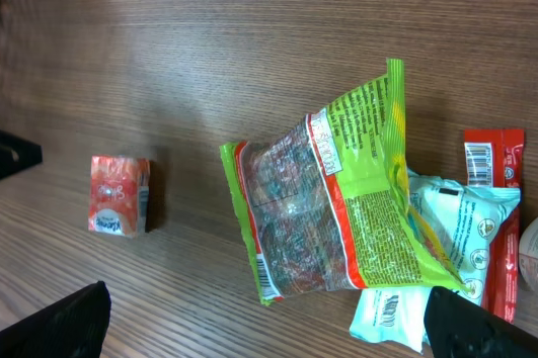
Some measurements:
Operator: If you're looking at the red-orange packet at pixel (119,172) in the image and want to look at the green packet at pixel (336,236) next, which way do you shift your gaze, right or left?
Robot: Right
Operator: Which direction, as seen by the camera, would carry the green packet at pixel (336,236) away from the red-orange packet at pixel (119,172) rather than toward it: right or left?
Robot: Right
